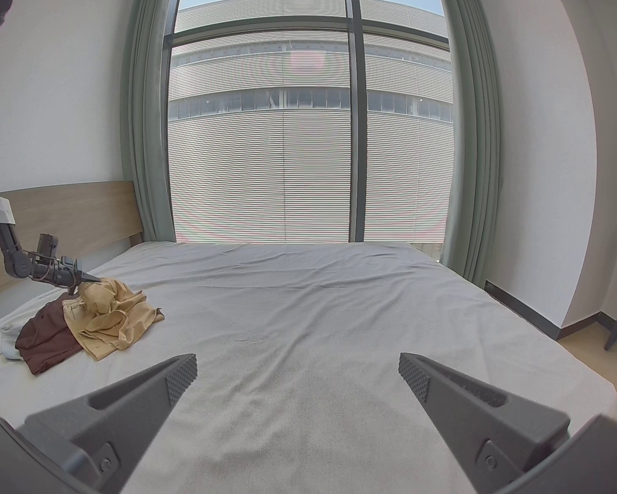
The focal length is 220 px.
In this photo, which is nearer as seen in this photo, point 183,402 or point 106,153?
point 183,402

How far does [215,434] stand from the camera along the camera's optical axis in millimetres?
277

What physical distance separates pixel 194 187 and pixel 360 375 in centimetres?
159.7

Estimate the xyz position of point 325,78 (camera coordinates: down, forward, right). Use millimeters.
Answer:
(-1225, 1345, 139)

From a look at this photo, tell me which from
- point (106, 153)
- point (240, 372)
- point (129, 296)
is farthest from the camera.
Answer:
point (106, 153)

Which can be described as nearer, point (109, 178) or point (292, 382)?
point (292, 382)

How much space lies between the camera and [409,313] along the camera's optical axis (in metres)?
0.642

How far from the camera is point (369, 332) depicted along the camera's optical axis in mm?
561

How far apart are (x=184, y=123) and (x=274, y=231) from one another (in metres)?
1.080

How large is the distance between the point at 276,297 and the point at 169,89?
5.805ft

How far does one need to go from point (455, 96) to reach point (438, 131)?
0.970 ft

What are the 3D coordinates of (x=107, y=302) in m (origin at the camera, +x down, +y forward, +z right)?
(0.170, 0.494, -0.605)

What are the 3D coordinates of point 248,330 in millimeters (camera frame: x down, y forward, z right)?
(229, 564, -164)

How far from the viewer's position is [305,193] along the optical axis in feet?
5.099

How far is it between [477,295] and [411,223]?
0.893 metres

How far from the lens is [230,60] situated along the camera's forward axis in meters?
1.253

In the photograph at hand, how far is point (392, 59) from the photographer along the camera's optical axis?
4.085ft

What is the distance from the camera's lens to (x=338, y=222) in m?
1.630

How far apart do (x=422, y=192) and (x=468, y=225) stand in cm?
42.8

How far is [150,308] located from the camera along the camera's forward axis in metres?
0.572

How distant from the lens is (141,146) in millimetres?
1195

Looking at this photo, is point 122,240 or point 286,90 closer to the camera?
point 122,240

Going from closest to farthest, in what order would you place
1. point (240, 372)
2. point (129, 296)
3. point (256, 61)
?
point (240, 372) < point (129, 296) < point (256, 61)
